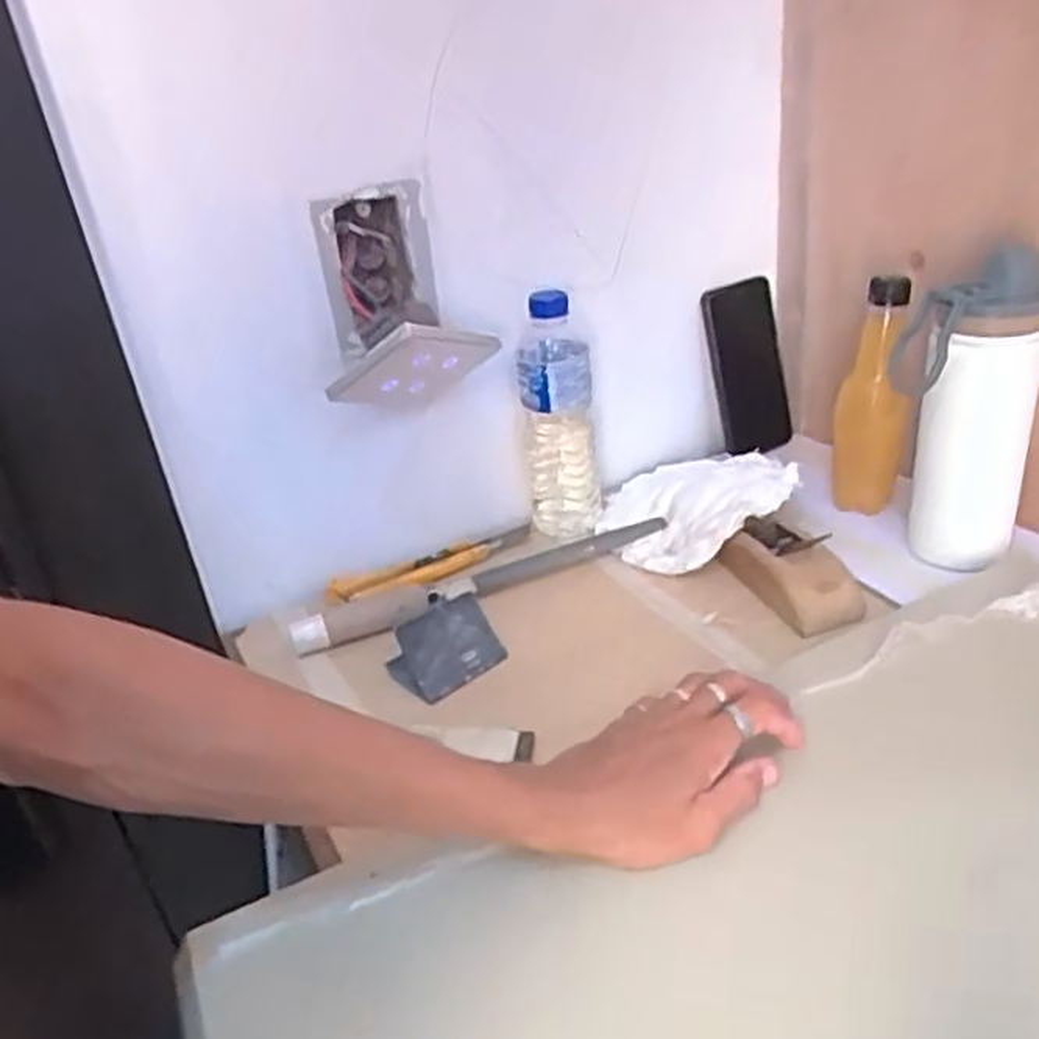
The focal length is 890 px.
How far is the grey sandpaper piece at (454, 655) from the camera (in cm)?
63.9
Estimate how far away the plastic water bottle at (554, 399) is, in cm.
77.2
